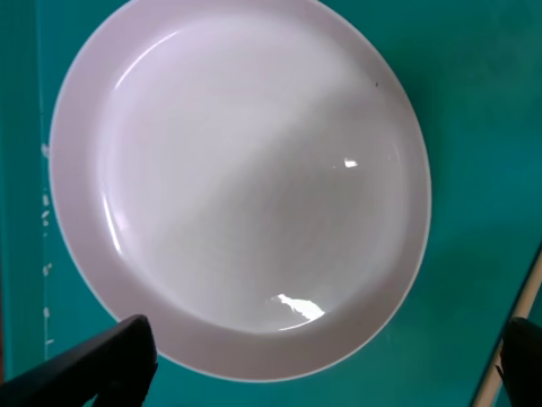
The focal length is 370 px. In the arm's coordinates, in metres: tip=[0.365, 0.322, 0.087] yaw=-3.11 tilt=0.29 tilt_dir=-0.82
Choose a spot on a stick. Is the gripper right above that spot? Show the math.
Stick: at (529, 300)
Where the gripper would land: (362, 236)
Offset right in the image ~ 0.077 m
Offset up in the image ~ -0.024 m
Image right, in the arm's axes = (cos(yaw), sin(yaw)) = (cos(-3.11), sin(-3.11)) = (-1.000, -0.032)
Image up, in the arm's axes = (-sin(yaw), cos(yaw)) = (0.032, -1.000)
Move = offset right * image right + offset up * image up = 0.077 * (-1.000, -0.032) + (-0.024) * (0.032, -1.000) = (-0.078, 0.022) m
Target = tip + move = (0.365, 0.322) + (-0.078, 0.022) = (0.287, 0.344) m
Length of the move = sqrt((-0.078)**2 + 0.022**2) = 0.081 m
Lined up (within 0.02 m)? 0.081 >= 0.02, so no
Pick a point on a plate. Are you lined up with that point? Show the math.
Plate: at (239, 180)
Where the gripper would land: (362, 236)
Offset right in the image ~ -0.062 m
Offset up in the image ~ 0.025 m
Image right, in the arm's axes = (cos(yaw), sin(yaw)) = (cos(-3.11), sin(-3.11)) = (-1.000, -0.032)
Image up, in the arm's axes = (-sin(yaw), cos(yaw)) = (0.032, -1.000)
Move = offset right * image right + offset up * image up = -0.062 * (-1.000, -0.032) + 0.025 * (0.032, -1.000) = (0.063, -0.023) m
Target = tip + move = (0.365, 0.322) + (0.063, -0.023) = (0.428, 0.299) m
Length of the move = sqrt(0.063**2 + (-0.023)**2) = 0.067 m
Lined up (within 0.02 m)? 0.067 >= 0.02, so no
